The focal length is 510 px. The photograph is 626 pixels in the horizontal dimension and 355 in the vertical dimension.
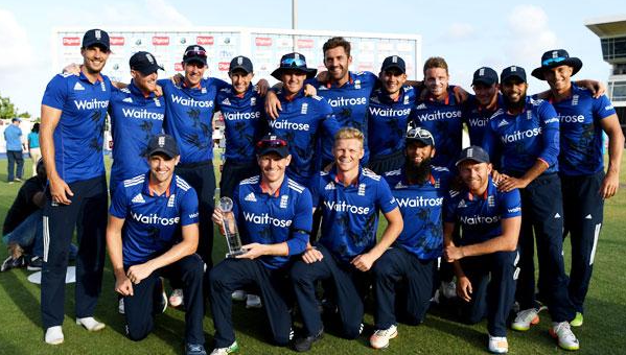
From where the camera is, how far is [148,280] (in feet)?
13.1

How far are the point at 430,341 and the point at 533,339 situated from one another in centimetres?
83

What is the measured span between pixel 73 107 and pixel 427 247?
3144 millimetres

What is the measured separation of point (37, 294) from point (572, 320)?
500cm

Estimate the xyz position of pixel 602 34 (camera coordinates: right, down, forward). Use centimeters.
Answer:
(3757, -1851, 6603)

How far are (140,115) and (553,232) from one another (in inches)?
145

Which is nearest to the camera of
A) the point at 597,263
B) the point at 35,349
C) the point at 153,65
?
the point at 35,349

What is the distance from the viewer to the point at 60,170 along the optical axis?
414cm

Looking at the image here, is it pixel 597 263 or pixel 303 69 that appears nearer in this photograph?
pixel 303 69

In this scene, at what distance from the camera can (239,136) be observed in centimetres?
501

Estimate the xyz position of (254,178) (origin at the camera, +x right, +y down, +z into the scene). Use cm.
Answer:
(-48, 0, 417)

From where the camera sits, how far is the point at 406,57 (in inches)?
455

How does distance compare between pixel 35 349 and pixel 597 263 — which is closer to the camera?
pixel 35 349

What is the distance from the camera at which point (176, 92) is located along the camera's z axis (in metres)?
4.84

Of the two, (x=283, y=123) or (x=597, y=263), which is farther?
(x=597, y=263)

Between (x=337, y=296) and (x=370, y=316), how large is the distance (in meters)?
0.71

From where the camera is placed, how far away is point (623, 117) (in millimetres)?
63780

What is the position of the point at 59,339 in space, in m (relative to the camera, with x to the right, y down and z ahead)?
(-1.97, 1.26, 3.92)

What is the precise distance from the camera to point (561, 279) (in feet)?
13.7

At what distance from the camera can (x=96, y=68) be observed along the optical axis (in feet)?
13.6

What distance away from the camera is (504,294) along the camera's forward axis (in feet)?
12.7

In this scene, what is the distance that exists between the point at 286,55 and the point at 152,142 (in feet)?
4.81

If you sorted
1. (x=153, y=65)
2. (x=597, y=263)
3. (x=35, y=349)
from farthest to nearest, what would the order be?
(x=597, y=263), (x=153, y=65), (x=35, y=349)
